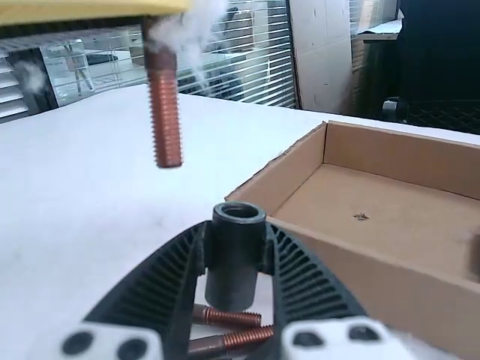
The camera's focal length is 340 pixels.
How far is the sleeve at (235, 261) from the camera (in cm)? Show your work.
True size ≈ 4.1 cm
Endpoints: (235, 202), (235, 311)
Size in pixels = 311 - 202 = 109 px
Depth = focal length · true size / size in pixels = 340 · 4.1 / 109 = 12.8 cm
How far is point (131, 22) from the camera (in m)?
0.094
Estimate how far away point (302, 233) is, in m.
0.177
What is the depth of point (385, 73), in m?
1.601
